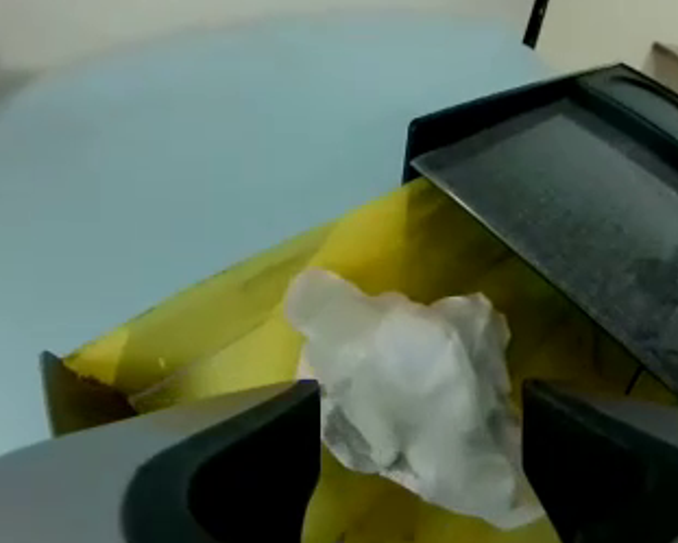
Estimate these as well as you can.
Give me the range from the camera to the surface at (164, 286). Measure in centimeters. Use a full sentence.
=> The distance between the lens and the surface at (164, 286) is 18.6 cm.
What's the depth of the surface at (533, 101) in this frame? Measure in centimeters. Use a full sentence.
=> The range from the camera to the surface at (533, 101) is 15.6 cm.
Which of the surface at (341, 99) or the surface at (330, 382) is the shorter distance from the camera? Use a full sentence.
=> Between the surface at (341, 99) and the surface at (330, 382), the one more in the foreground is the surface at (330, 382).
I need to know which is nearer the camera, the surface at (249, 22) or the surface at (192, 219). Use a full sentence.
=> Out of the surface at (249, 22) and the surface at (192, 219), closest to the camera is the surface at (192, 219).
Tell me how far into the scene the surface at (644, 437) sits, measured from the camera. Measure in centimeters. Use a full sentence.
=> The surface at (644, 437) lies at roughly 4.1 cm from the camera.
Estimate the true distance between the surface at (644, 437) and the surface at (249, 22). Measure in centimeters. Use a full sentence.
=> As the crow flies, the surface at (644, 437) to the surface at (249, 22) is 61.9 cm.
